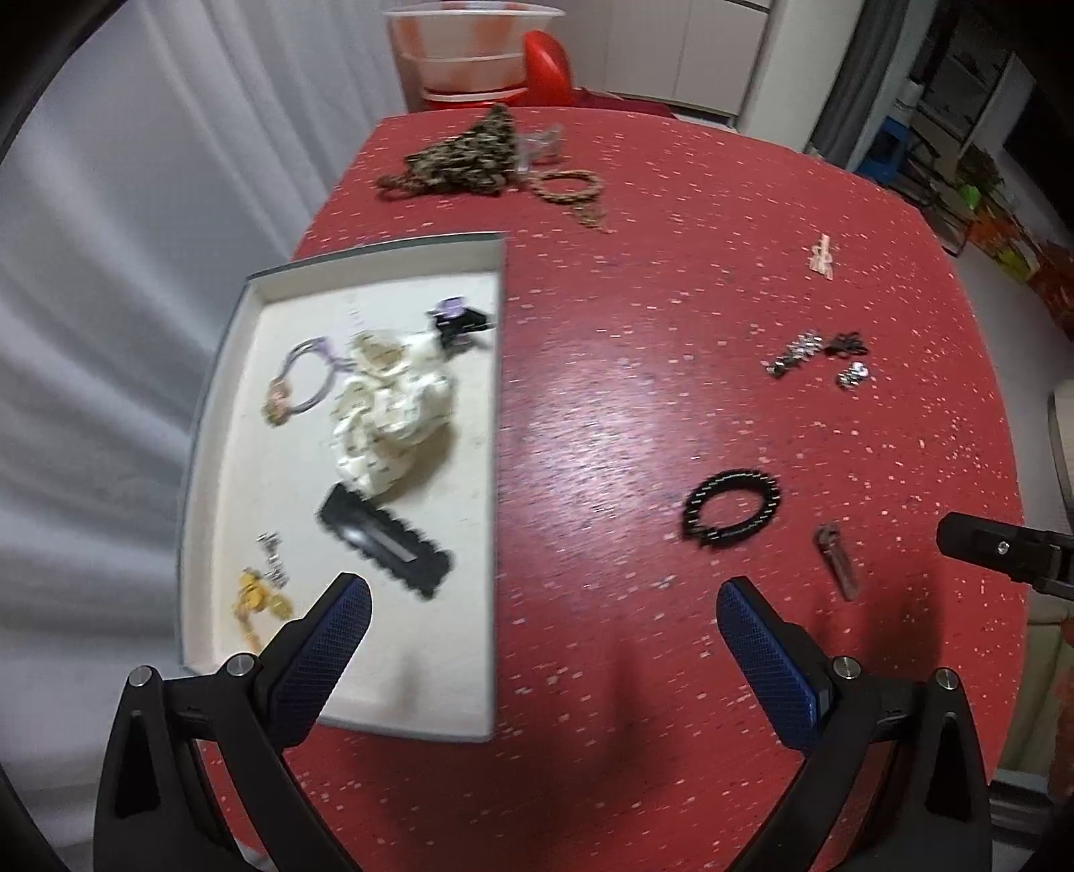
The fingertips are 83 millimetres off the table.
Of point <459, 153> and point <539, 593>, point <539, 593> is lower.
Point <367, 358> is 39 millimetres above the table.
